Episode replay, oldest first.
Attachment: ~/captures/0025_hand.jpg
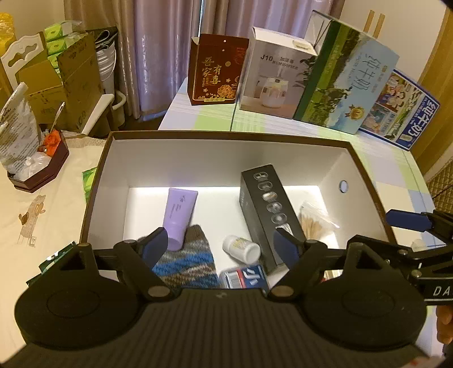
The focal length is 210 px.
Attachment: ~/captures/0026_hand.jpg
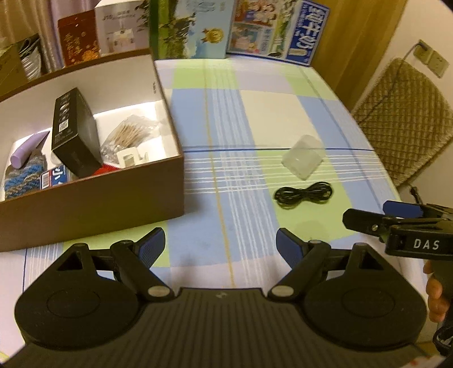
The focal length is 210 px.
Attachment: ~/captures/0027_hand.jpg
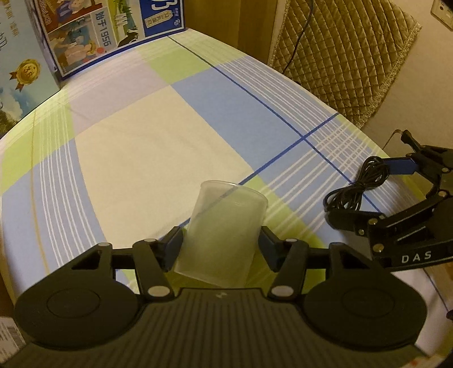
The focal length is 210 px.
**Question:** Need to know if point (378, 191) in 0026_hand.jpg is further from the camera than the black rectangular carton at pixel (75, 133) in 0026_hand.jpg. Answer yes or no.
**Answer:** yes

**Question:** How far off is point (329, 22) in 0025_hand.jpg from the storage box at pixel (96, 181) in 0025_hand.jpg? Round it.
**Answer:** about 46 cm

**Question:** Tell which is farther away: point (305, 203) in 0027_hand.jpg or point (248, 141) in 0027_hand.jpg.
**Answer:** point (248, 141) in 0027_hand.jpg

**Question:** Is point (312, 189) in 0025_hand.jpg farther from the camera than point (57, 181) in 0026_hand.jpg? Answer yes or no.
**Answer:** yes

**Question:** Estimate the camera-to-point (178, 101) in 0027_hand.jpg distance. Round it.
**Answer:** about 24 cm

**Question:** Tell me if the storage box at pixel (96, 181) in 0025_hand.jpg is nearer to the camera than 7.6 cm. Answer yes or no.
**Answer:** no

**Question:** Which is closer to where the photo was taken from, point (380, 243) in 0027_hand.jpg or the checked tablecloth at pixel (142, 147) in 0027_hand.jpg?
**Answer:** point (380, 243) in 0027_hand.jpg

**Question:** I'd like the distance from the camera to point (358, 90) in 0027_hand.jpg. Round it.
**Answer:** about 50 cm

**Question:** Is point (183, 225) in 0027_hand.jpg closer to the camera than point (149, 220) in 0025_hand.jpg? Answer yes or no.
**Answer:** yes

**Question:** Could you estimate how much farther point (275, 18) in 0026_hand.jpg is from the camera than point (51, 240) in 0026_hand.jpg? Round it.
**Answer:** about 24 cm

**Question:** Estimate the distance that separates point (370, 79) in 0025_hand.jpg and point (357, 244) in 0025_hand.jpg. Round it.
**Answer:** about 46 cm

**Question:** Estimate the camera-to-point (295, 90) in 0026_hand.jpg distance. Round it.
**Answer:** about 47 cm

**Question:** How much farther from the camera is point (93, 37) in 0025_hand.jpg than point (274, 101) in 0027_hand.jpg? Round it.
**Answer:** 50 cm

